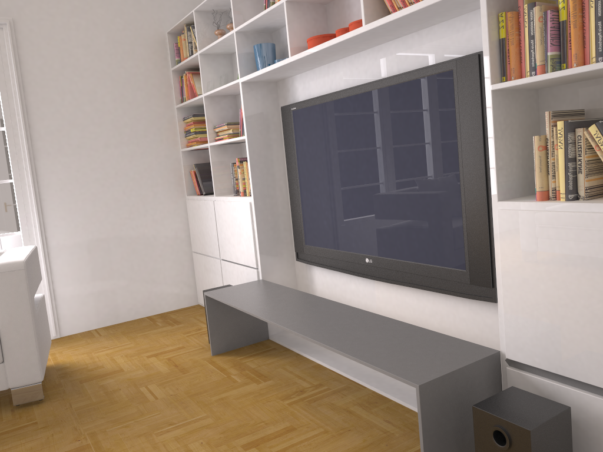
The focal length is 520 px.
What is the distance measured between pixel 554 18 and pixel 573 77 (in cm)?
21

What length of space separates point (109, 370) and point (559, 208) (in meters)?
2.89

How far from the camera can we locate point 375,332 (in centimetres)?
237

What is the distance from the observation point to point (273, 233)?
3.73 meters

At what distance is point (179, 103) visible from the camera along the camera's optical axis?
4.70 m

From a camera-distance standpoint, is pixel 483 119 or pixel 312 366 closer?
pixel 483 119

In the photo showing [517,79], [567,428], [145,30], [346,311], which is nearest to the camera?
[567,428]

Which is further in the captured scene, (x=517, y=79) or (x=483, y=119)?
(x=483, y=119)

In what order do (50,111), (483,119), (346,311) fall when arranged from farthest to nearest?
(50,111), (346,311), (483,119)

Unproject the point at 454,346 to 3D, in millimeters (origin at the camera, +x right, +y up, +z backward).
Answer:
(620, -531, -2112)

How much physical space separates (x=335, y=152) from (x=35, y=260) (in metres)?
2.07

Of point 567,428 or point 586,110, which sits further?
point 586,110

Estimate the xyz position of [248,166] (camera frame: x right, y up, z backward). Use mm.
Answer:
(-385, 353, -3769)

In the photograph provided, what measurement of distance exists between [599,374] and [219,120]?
325cm

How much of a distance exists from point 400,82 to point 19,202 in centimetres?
313

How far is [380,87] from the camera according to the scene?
2.69m

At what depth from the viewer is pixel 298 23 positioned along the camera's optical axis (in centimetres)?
301

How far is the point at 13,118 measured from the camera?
4.02 metres

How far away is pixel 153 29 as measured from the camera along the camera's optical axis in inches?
180

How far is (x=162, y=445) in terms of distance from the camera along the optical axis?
7.90 ft

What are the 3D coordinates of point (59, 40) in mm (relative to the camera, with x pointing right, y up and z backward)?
(-1936, 1397, -4170)

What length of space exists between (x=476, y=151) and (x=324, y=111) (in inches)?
44.9

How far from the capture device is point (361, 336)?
2333 mm
